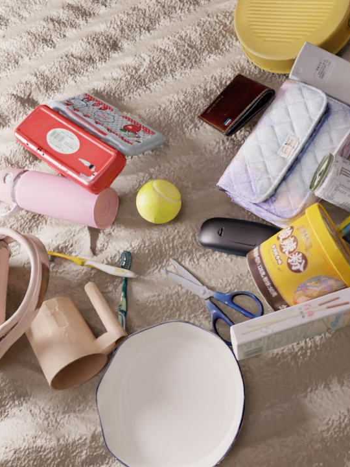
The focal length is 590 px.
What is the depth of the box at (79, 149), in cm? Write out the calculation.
Endpoints: (14, 130), (163, 141)
Real span ≈ 23.1 cm
Apparent span = √((163 − 14)² + (141 − 130)²) = 149 px
Depth = focal length × real span / apparent span = 590 × 23.1 / 149 = 91.5 cm
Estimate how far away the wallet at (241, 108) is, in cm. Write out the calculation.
Endpoints: (259, 82), (215, 129)
Real span ≈ 9.4 cm
Apparent span = √((259 − 215)² + (129 − 82)²) = 64 px
Depth = focal length × real span / apparent span = 590 × 9.4 / 64 = 86.7 cm
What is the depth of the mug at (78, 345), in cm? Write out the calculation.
Endpoints: (36, 357), (116, 317)
Real span ≈ 12.5 cm
Apparent span = √((116 − 36)² + (357 − 317)²) = 89 px
Depth = focal length × real span / apparent span = 590 × 12.5 / 89 = 82.9 cm
